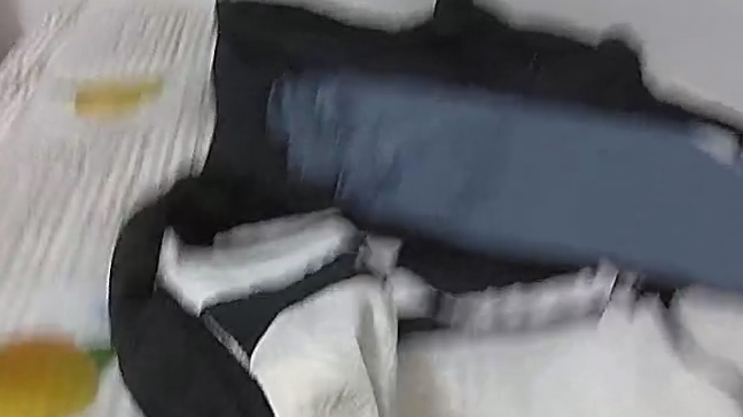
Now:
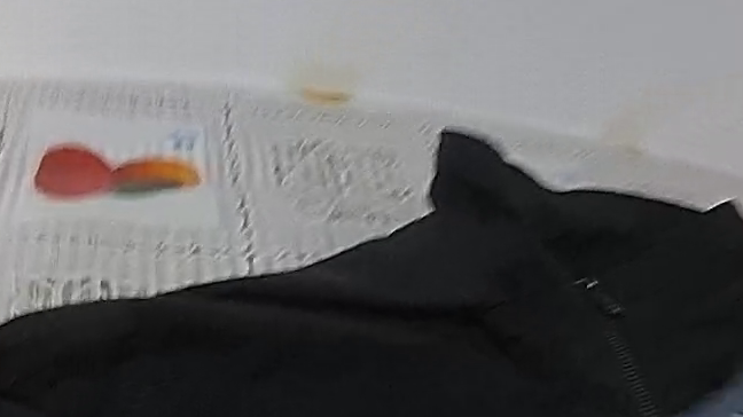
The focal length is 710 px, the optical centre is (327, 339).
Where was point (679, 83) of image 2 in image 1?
[672, 33]
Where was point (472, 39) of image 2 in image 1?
out of view
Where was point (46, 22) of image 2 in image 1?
out of view
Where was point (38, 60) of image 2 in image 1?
out of view
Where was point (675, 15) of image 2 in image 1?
out of view
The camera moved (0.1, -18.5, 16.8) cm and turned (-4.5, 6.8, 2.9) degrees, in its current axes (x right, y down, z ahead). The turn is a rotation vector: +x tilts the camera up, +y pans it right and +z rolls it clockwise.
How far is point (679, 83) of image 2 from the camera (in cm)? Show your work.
Same point in image 1: (672, 33)
Lens distortion: too large to triangulate
Estimated depth: about 45.0 cm
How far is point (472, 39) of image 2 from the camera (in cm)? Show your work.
Same point in image 1: out of view, so can't triangulate
Estimated depth: about 40.6 cm
